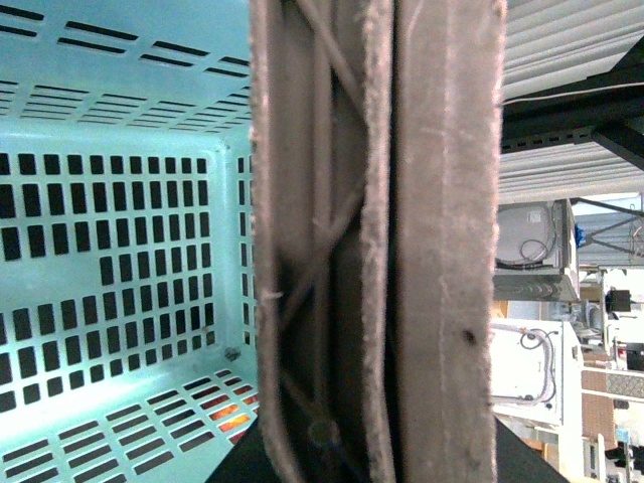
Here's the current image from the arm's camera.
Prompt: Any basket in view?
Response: Yep

